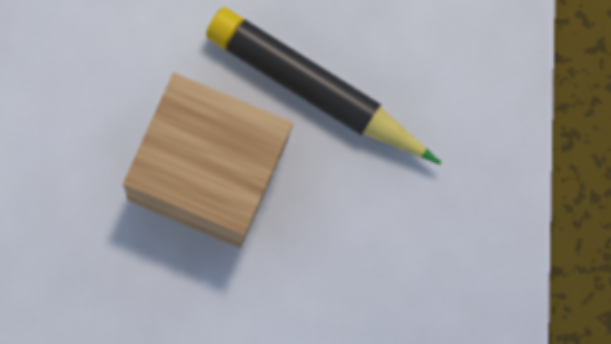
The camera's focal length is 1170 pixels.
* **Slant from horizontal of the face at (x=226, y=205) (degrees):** 0
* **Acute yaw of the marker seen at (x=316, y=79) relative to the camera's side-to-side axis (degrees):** 32
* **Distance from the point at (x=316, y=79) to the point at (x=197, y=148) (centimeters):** 5.1
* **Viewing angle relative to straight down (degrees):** 14
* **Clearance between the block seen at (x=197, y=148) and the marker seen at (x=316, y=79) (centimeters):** 1.5
